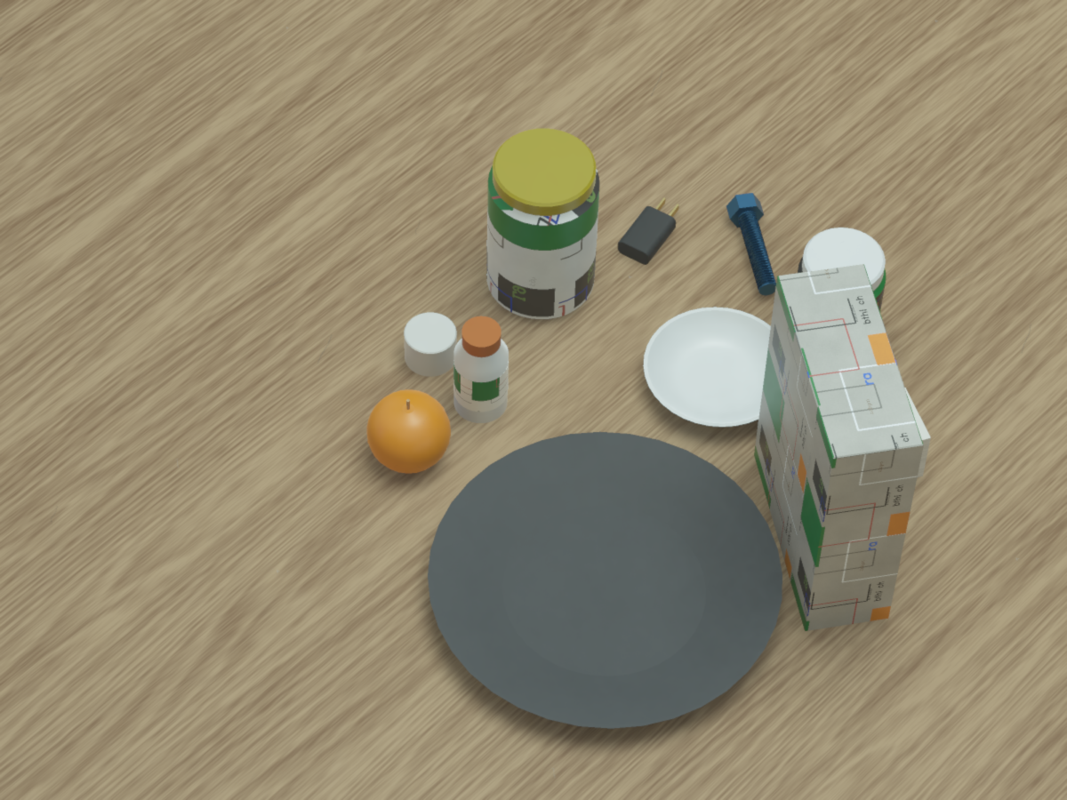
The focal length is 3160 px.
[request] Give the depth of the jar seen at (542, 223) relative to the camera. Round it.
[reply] approx. 243 centimetres
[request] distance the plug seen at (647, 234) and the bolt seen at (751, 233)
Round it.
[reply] approx. 8 centimetres
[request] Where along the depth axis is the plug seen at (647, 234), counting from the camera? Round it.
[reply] approx. 256 centimetres
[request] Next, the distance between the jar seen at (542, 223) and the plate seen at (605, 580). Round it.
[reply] approx. 28 centimetres
